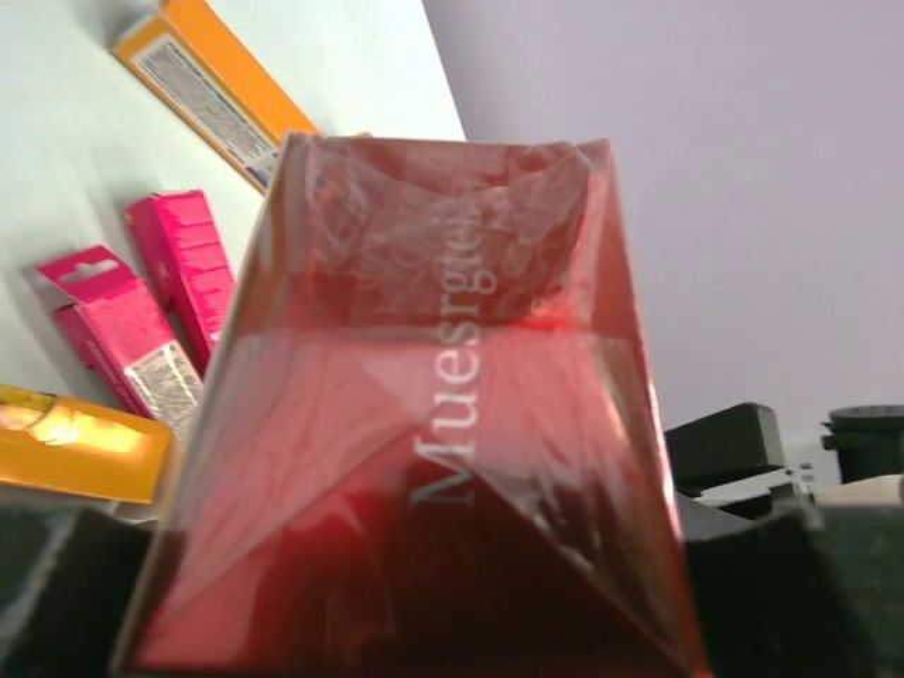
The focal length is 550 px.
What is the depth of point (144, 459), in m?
0.261
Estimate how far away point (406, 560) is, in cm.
5.7
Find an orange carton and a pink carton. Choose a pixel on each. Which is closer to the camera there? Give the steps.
Orange carton: pixel (180, 50), depth ≈ 32.0 cm
Pink carton: pixel (117, 331), depth ≈ 27.6 cm
Compare the depths: 27.6 < 32.0
Answer: pink carton
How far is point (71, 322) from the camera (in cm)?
27.1
